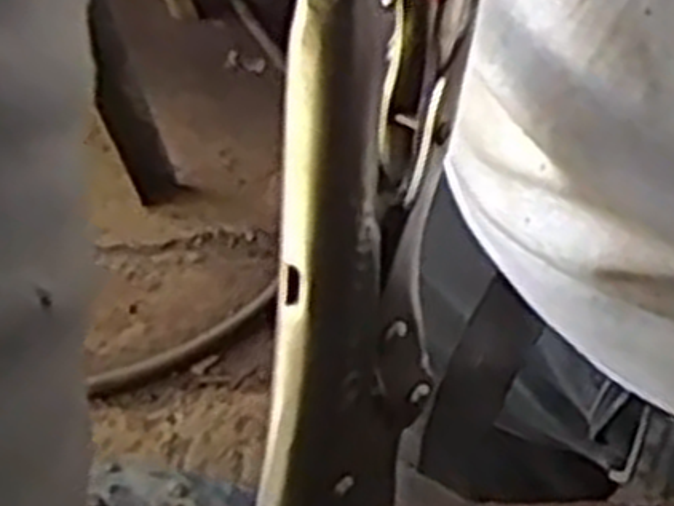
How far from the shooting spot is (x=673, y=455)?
427 millimetres

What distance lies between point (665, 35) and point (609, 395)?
233mm

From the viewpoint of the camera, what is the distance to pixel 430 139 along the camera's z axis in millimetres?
239

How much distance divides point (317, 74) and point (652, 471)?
0.913 ft

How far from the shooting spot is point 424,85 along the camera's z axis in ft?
0.77

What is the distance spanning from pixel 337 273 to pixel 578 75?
65mm

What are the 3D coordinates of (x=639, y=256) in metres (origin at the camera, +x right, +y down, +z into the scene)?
(0.061, 0.001, 0.248)

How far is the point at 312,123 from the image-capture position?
0.21 metres

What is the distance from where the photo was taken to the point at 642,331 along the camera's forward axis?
287 mm

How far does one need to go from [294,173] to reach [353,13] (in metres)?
0.03

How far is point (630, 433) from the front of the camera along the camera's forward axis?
0.44 metres

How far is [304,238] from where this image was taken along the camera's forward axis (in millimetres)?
228

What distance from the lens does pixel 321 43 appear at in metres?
0.21

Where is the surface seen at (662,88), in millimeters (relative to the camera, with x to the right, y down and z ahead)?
(61, -31, 231)

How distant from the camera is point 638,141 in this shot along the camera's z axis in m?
0.24

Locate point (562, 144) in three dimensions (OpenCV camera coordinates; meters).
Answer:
(0.045, -0.021, 0.245)
